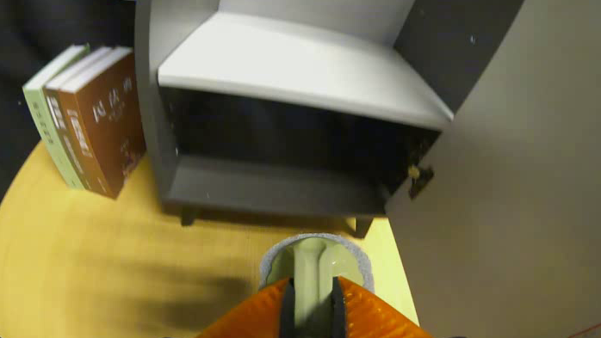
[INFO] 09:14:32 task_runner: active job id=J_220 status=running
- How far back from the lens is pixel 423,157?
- Roughly 0.360 m.
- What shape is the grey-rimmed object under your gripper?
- Round, like a disc
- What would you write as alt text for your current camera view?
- A robot gripper with orange fingers reaches over a round object in front of a small open cabinet, with books standing to the left.
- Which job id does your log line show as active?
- The active job id is J_220.
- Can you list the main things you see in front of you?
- I see an open cabinet with a shelf, some upright books, a yellowish tabletop, a round grey-rimmed object and my orange gripper fingers.
